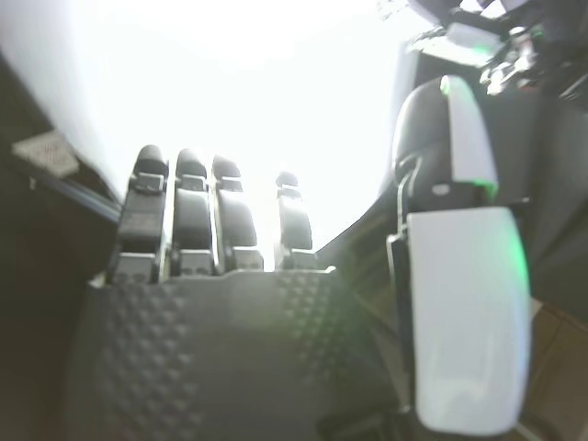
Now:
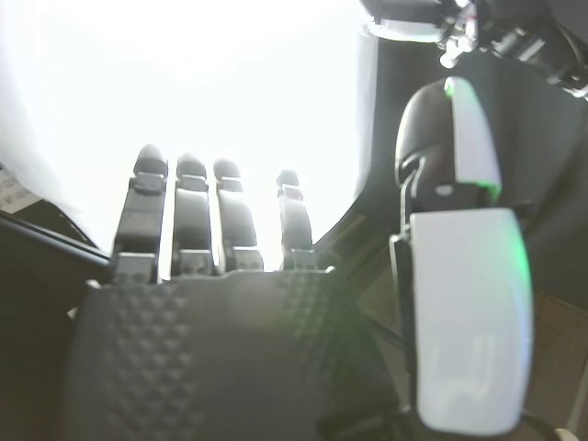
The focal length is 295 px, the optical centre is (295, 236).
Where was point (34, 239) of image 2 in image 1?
[74, 199]
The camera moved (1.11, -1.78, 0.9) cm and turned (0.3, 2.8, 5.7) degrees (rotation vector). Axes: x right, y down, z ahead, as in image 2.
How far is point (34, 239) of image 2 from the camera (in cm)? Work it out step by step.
Match in image 1: (74, 199)
Lens distortion: too large to triangulate
Depth by eye: about 30.0 cm
